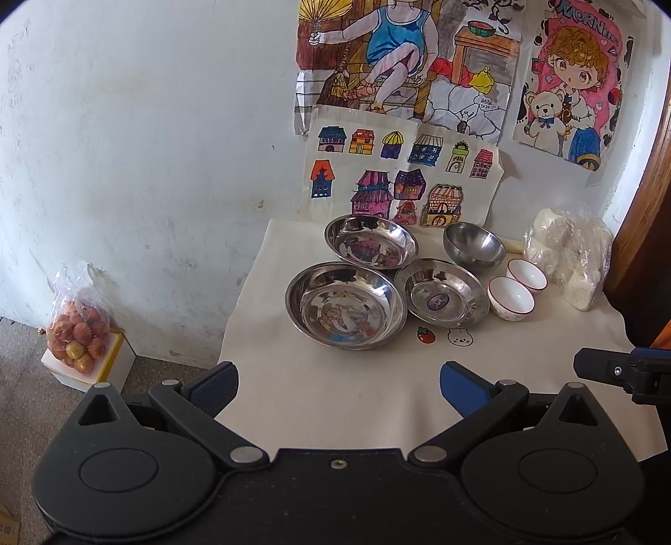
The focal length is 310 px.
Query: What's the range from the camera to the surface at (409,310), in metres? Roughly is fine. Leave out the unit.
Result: 0.44
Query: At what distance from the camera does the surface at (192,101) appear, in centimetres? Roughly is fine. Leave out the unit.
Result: 45
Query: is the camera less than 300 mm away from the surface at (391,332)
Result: no
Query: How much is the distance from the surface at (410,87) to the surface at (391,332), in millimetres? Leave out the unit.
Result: 398
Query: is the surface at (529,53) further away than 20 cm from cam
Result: yes
